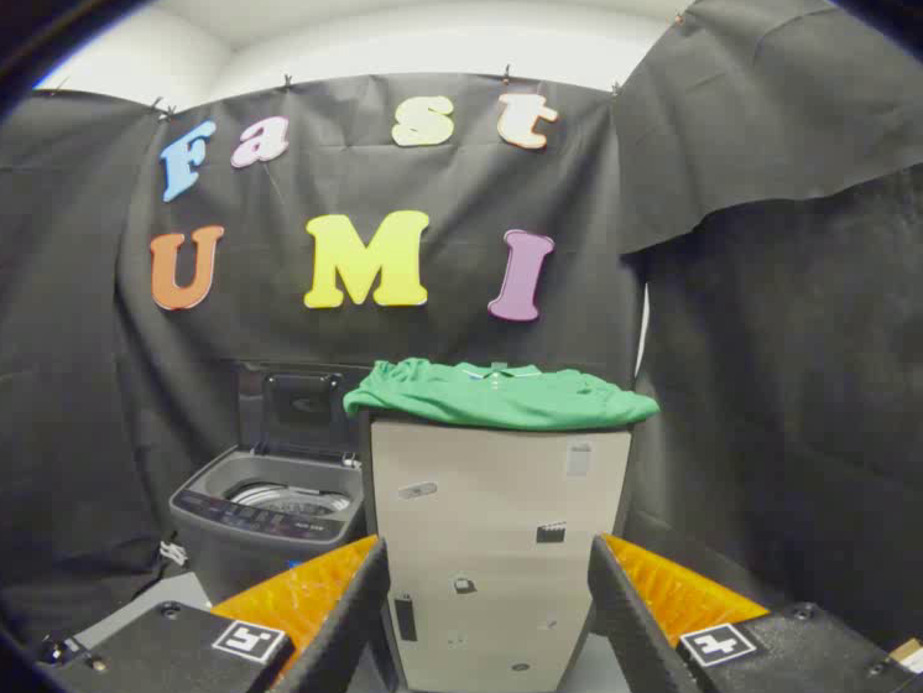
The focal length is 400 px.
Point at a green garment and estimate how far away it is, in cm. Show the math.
Location: (495, 396)
Edges: (357, 386), (657, 406)
Size in pixels = sqrt((657 - 357)^2 + (406 - 386)^2) = 301 px
True size ≈ 40.2 cm
Distance from the camera = focal length * true size / size in pixels = 400 * 40.2 / 301 = 53.4 cm
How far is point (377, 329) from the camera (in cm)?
108.8
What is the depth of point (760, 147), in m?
0.44
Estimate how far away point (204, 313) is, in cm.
99.1
